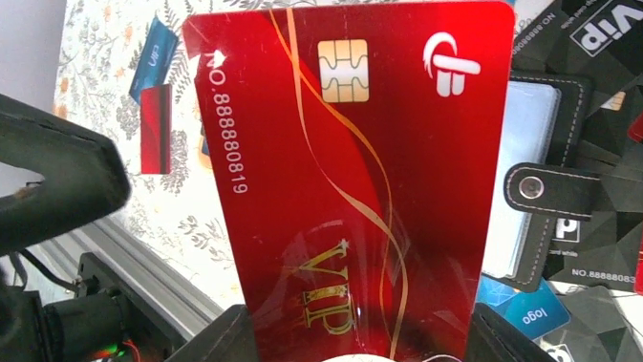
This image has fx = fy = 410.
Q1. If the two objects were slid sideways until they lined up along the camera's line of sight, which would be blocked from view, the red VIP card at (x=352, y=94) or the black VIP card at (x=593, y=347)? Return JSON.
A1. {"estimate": "the black VIP card"}

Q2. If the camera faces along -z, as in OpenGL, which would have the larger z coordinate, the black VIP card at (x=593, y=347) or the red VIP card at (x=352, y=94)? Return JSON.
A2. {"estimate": "the red VIP card"}

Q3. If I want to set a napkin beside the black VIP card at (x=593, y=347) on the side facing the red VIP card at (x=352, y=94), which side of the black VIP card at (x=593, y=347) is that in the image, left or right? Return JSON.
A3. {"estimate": "left"}

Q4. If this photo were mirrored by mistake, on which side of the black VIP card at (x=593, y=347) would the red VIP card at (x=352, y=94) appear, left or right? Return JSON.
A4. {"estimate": "right"}

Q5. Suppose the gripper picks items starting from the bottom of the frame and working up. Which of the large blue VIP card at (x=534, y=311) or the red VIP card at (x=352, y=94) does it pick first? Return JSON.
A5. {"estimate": "the large blue VIP card"}

